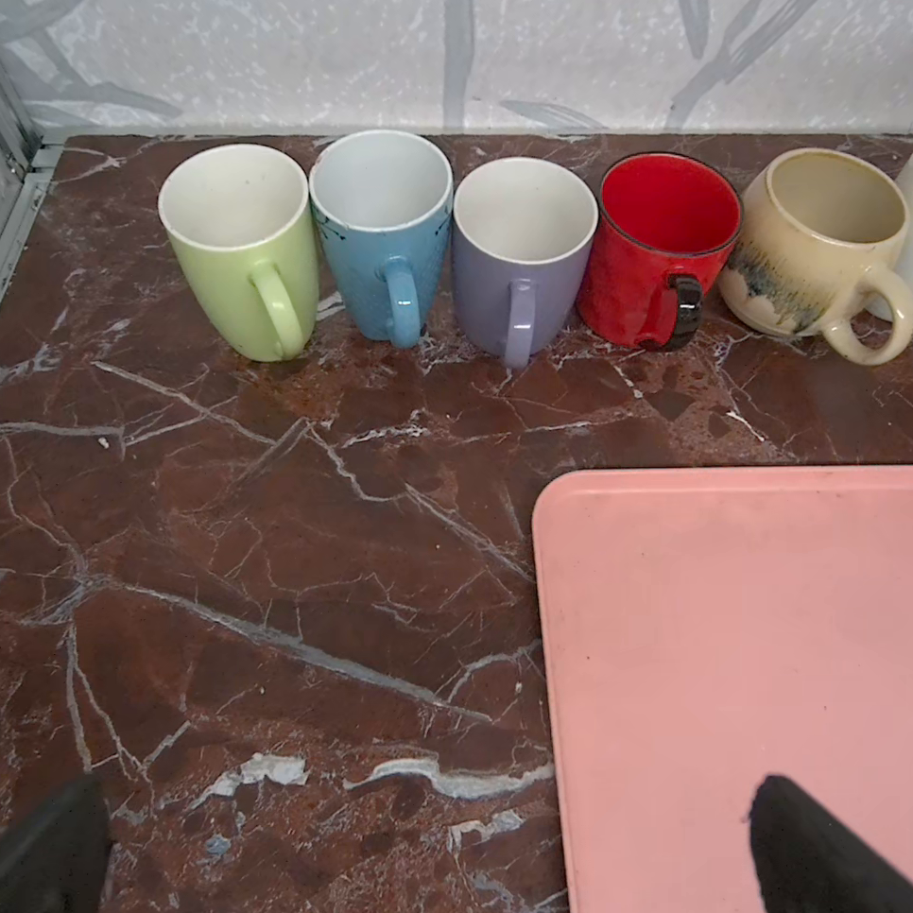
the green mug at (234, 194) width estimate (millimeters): 73
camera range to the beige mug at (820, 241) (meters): 0.366
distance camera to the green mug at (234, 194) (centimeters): 38.7
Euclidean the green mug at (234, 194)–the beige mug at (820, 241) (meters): 0.346
